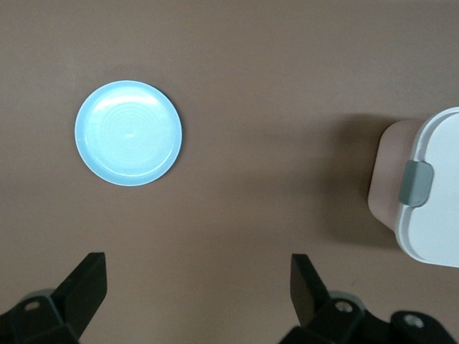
Prompt: Is the gripper going to be short of the light blue plate near <128, 125> even after moving 30 in in the direction it points? Reply YES or NO.
Response: NO

Prompt: Looking at the gripper, is the light blue plate near <128, 125> off to its left or its right?
Response: left

Prompt: Tell me whether the light blue plate near <128, 125> is above or below the gripper axis in the wrist view, and how far.
Response: 3.0 in up

